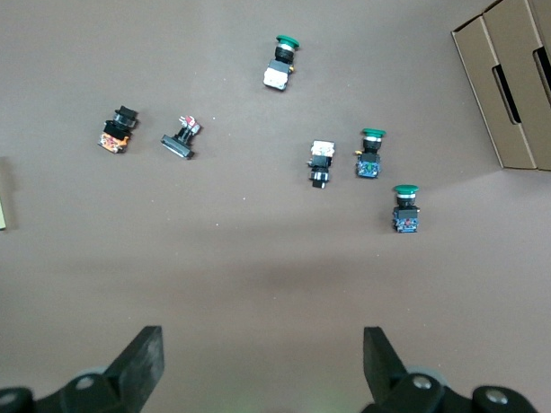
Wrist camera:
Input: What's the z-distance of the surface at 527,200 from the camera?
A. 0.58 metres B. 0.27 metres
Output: A
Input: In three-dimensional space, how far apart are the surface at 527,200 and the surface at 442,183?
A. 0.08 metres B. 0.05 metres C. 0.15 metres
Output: C
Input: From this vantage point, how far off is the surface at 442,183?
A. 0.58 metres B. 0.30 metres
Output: A
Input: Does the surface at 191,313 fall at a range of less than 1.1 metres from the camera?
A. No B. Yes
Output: B
